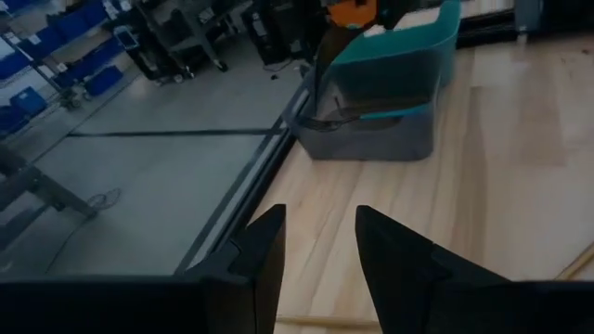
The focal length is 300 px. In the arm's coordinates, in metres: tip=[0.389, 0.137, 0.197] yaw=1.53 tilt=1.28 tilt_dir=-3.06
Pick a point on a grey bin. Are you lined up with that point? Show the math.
Grey bin: pixel (372, 130)
Spot straight below the gripper: below the image
Error right in the image ≈ 0.034 m
Error up in the image ≈ 0.239 m
Image right, in the arm's axes = (cos(yaw), sin(yaw)) = (cos(1.53), sin(1.53)) = (0.041, 0.999)
Image up, in the arm's axes = (-sin(yaw), cos(yaw)) = (-0.999, 0.041)
Move = error right · image right + error up · image up = 0.034 · (0.041, 0.999) + 0.239 · (-0.999, 0.041) = (-0.237, 0.044) m
Target = tip + move = (0.389, 0.137) + (-0.237, 0.044) = (0.152, 0.181) m
Distance to move = √((-0.237)² + 0.044²) = 0.241 m
Lined up (within 0.02 m)? 0.241 ≥ 0.02, so no
